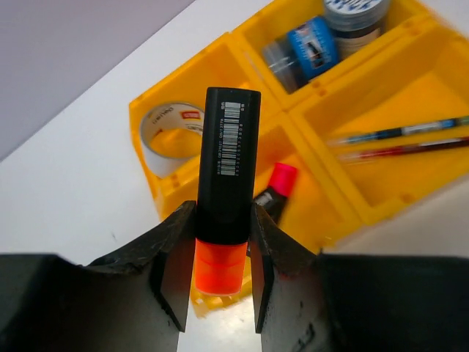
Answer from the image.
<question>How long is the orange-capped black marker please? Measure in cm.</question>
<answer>I'd guess 9.4 centimeters.</answer>
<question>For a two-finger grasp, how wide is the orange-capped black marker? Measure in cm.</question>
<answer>2.5 centimeters or so.</answer>
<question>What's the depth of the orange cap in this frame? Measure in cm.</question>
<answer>Roughly 13.2 centimeters from the viewpoint.</answer>
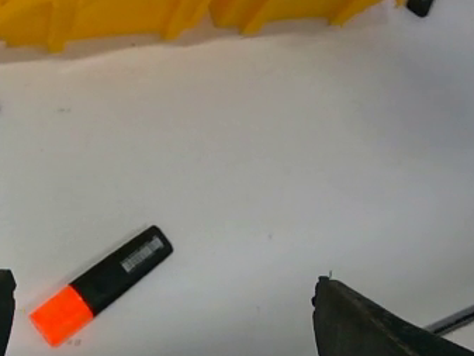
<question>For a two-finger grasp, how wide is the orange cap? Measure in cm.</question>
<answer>3.3 centimeters or so.</answer>
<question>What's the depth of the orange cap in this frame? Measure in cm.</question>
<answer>Roughly 34.8 centimeters from the viewpoint.</answer>
